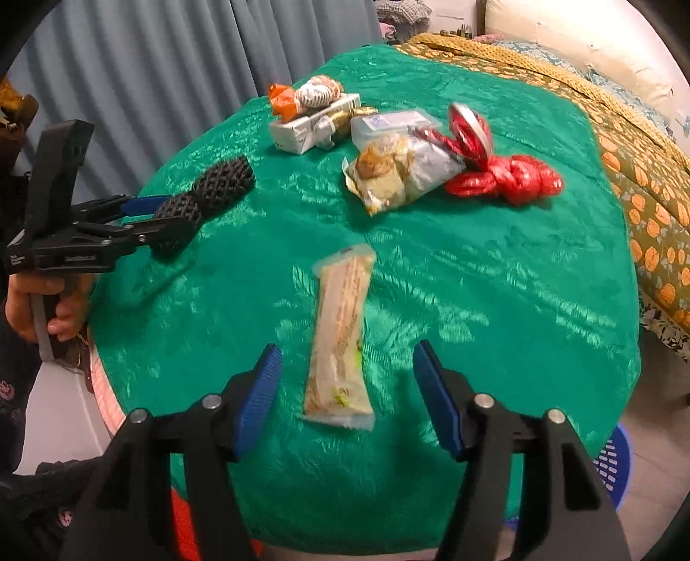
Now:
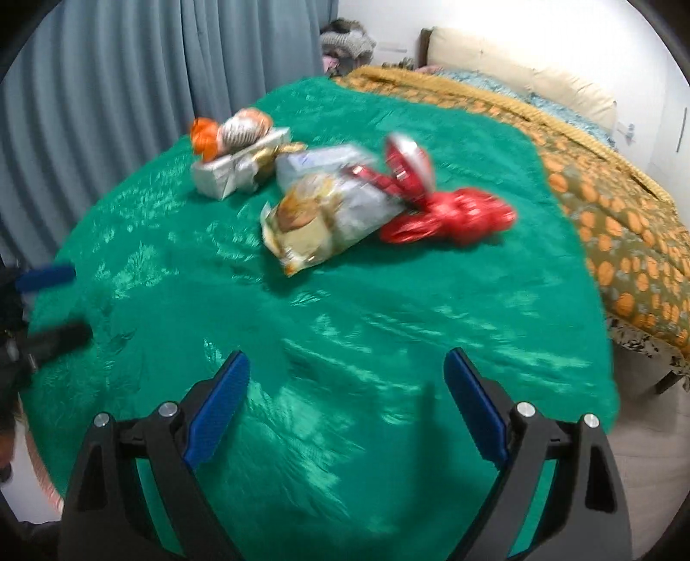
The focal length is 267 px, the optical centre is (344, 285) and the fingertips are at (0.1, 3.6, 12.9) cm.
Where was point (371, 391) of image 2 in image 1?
[434, 311]
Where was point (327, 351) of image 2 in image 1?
[399, 276]
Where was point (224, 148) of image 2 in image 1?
[301, 109]
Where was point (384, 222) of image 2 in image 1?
[449, 177]
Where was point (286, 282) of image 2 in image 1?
[365, 221]
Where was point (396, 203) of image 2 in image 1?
[459, 163]
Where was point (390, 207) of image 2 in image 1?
[454, 165]
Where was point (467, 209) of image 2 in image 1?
[520, 172]
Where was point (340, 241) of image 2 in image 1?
[412, 191]
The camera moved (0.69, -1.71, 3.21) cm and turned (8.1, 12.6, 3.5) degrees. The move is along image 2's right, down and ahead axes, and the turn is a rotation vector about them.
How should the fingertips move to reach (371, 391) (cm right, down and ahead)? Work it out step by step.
Match in image 1: (434, 311)
Lens distortion: too large to triangulate
Depth ~ 12.2 cm
Right of the camera ~ 1.3 cm
Down from the camera ~ 5.2 cm
Offset = (right, down, depth) - fingertips = (1.3, 5.2, 12.2) - (0.1, 3.6, 12.9) = (1.2, 1.6, -0.7) cm
Would closing now pinch that exact spot? maybe
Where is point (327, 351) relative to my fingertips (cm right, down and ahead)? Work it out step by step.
Match in image 1: (399, 276)
Lens distortion: small
With the camera's turn undone = (399, 276) rotated by (-8.1, -12.6, -3.5) degrees = (340, 312)
Disparity in y = 312 - 351 = -39 px
Pixels from centre = 312 - 285 = 27 px
Depth = (focal length * move down - pixels from centre * move ahead) / disparity = (267 * (-1.71) - 27 * 3.21) / (-39) = (-456.57 - 86.67) / (-39) = -543.24 / (-39) = 13.9 cm
Right of the camera ~ -0.9 cm
Down from the camera ~ 3.6 cm
Offset = (right, down, depth) - fingertips = (-0.9, 3.6, 13.9) - (0.1, 3.6, 12.9) = (-1.0, 0.0, 1.0) cm
Would closing now pinch that exact spot? maybe
